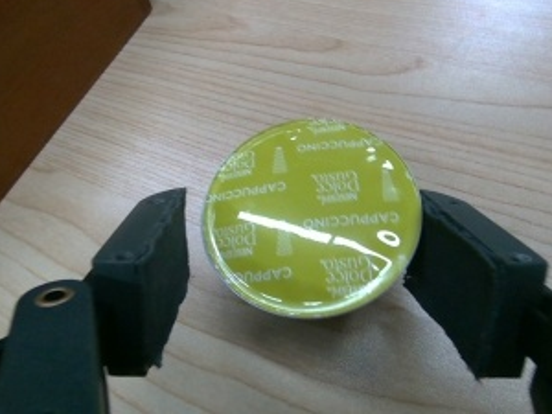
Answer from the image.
The yellow-green Cappuccino lid at column 311, row 225 has a width of 4.5 centimetres.
The yellow-green Cappuccino lid at column 311, row 225 is at a depth of 8.1 centimetres.
